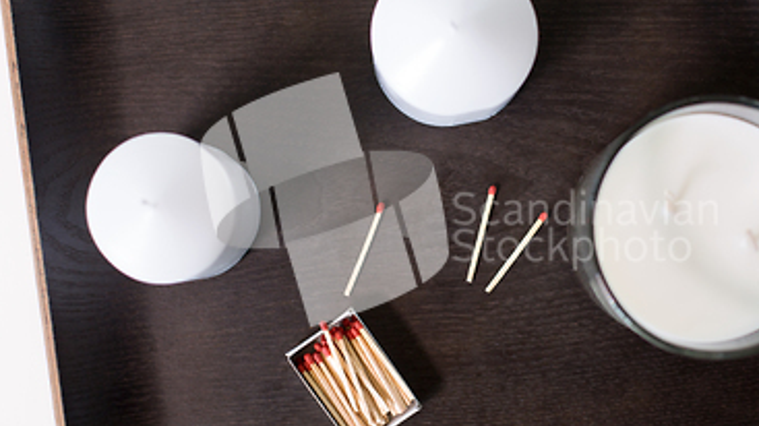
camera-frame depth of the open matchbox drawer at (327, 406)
Depth: 326 millimeters.
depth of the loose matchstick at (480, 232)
Depth: 336 millimeters.
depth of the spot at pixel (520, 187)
Depth: 338 millimeters.
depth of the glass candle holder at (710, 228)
Depth: 279 millimeters.
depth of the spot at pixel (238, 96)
Depth: 341 millimeters.
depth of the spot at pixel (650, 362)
Depth: 334 millimeters.
